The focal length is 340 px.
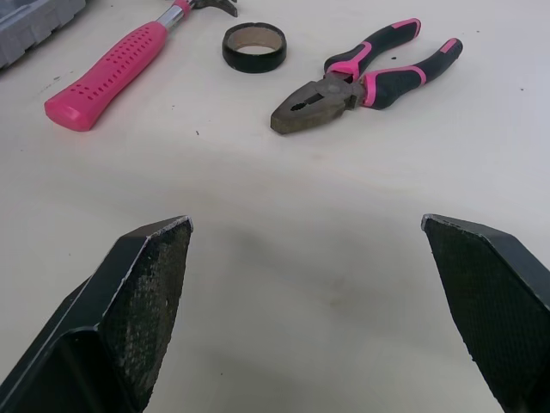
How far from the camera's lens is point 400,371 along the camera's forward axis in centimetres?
10.2

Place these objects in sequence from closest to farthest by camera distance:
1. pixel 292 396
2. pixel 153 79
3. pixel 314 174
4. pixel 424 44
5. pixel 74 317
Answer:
pixel 74 317
pixel 292 396
pixel 314 174
pixel 153 79
pixel 424 44

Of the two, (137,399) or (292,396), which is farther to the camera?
(292,396)

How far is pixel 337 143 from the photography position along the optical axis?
178 mm

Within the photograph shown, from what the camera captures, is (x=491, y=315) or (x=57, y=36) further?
(x=57, y=36)

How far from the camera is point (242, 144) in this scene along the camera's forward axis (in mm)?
175

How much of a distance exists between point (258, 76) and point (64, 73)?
119mm

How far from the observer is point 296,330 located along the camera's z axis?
11.8cm

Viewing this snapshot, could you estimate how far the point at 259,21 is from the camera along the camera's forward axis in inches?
10.13

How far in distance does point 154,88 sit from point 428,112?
0.536 feet

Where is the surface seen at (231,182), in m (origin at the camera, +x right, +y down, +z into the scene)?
(-0.020, -0.012, 0.160)

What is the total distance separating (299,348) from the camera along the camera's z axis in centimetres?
11.4

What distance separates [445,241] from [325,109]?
0.375 feet

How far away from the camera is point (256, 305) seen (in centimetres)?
12.1

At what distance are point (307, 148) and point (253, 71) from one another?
7.4cm

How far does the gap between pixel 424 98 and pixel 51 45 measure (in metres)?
0.244

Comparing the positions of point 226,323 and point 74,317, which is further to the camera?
point 226,323

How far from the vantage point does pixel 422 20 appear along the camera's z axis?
0.269m

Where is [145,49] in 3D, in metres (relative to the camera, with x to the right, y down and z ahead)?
(-0.081, -0.099, 0.211)

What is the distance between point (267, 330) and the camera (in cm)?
11.6

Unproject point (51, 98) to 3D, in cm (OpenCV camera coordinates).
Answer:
(-11.7, -5.7, 17.6)

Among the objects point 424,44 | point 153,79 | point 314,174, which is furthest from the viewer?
point 424,44

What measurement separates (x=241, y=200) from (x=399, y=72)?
12.7cm
